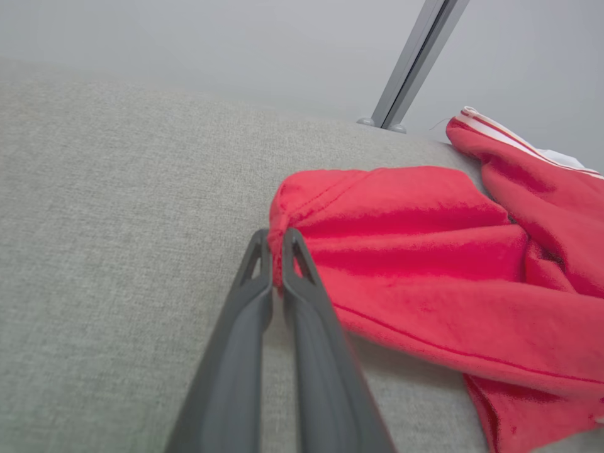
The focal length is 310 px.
Looking at the point at (430,54) and the point at (396,285), the camera sits closer to the point at (396,285).
Out of the point at (185,181) and the point at (462,289), the one further from the camera is the point at (185,181).
The point at (261,90) appears at a camera distance of 57.1 cm.
Looking through the camera, the point at (213,117) is about 25.4 cm away.
The z-distance from the camera to the point at (586,316) is 13.0 cm.
The distance of the point at (462,289) from the point at (261,90) is about 53.9 cm.
